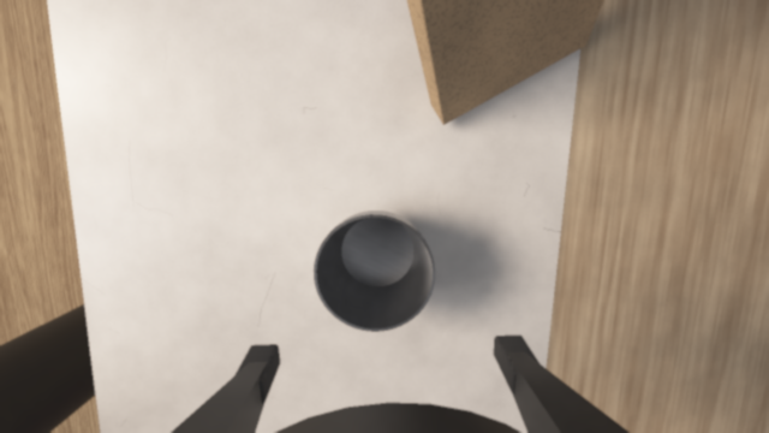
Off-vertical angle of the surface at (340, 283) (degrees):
14
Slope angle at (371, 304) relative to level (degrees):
79
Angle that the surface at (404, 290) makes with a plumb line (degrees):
15
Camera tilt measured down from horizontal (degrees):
80
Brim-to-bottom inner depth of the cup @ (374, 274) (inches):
2
